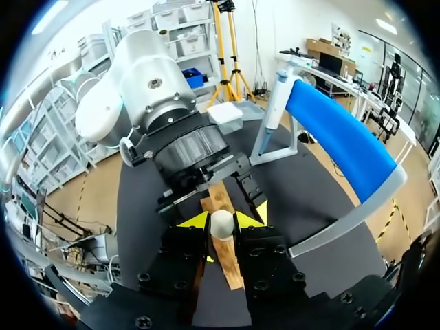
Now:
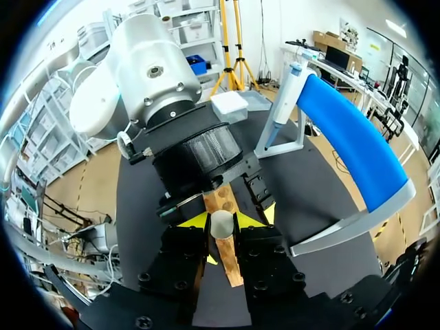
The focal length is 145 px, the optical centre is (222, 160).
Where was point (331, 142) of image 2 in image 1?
[321, 143]
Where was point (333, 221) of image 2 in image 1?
[331, 220]
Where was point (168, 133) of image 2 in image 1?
[166, 136]
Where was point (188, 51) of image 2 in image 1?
[185, 64]
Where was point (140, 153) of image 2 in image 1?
[141, 156]
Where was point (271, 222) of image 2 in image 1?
[265, 221]
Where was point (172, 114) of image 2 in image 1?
[170, 120]
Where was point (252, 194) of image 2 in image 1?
[245, 193]
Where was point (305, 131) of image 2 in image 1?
[301, 138]
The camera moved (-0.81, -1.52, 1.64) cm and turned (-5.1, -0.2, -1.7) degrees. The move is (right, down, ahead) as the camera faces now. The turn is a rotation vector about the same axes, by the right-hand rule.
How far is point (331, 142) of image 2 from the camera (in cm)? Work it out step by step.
Same point in image 1: (321, 143)
Lens distortion: too large to triangulate
Depth: about 16.5 cm
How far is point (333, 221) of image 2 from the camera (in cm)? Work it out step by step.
Same point in image 1: (331, 220)
Lens distortion: too large to triangulate
Depth: about 26.6 cm
